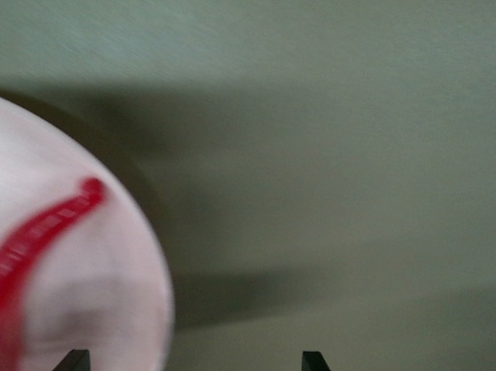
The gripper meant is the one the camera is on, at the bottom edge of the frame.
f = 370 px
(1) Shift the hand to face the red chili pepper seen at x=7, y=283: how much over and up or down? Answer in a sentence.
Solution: To point right at the red chili pepper seen at x=7, y=283, I need to shift 8.6 cm left and 3.3 cm up.
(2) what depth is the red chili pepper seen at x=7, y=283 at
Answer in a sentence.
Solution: The camera is separated from the red chili pepper seen at x=7, y=283 by 16.6 cm.
